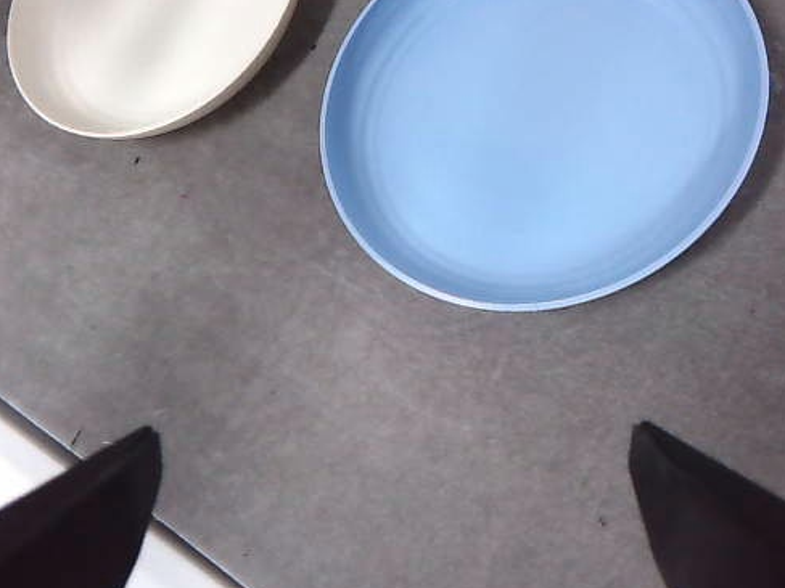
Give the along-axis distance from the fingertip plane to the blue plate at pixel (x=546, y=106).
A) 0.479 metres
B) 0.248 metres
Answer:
B)
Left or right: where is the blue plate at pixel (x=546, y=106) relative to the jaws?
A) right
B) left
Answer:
A)
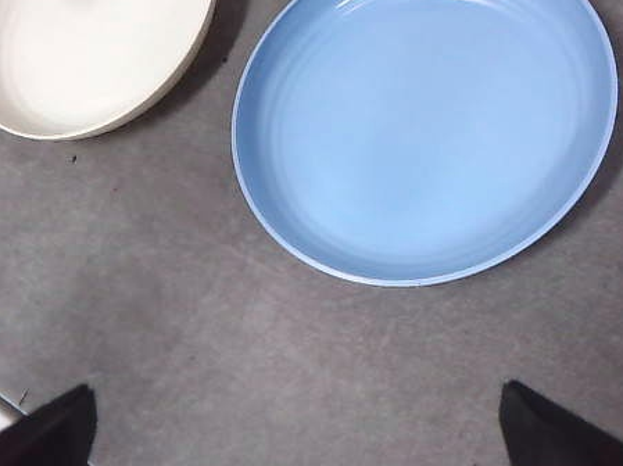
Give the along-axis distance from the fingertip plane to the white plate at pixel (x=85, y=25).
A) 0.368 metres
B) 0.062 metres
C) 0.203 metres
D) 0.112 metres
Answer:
A)
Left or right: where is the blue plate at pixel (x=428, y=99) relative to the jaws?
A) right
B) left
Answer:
A)
